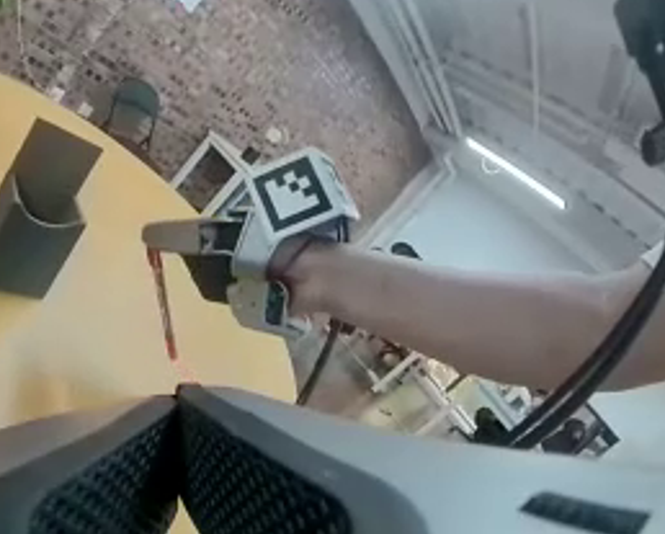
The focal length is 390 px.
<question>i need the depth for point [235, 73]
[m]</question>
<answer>2.64</answer>
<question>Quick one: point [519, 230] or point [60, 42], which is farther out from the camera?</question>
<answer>point [519, 230]</answer>
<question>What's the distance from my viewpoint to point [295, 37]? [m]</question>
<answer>2.81</answer>
